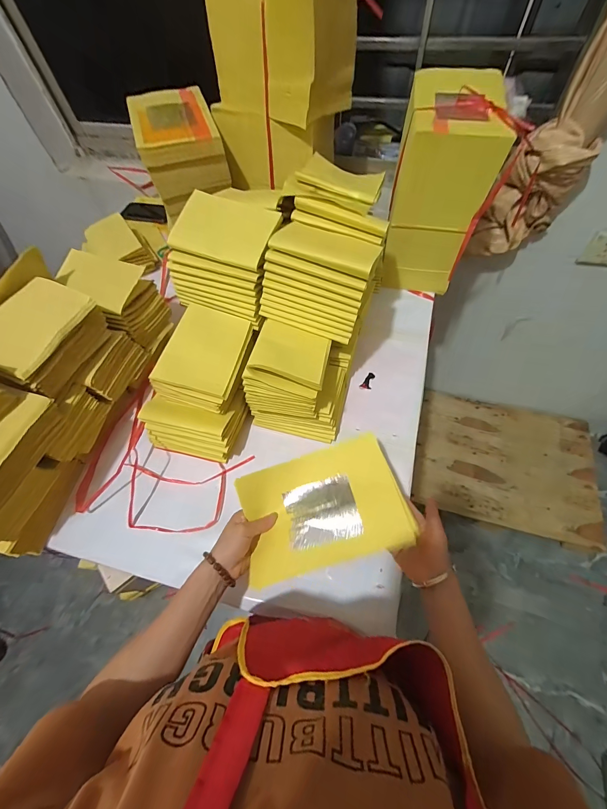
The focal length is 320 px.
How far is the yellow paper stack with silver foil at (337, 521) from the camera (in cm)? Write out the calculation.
Endpoints: (249, 572), (417, 523)
Real span: about 25.4 cm
Span in the image = sqrt((417 - 249)^2 + (572 - 523)^2) = 175 px
Distance from the camera = focal length * real span / span in the image = 320 * 25.4 / 175 = 46.4 cm
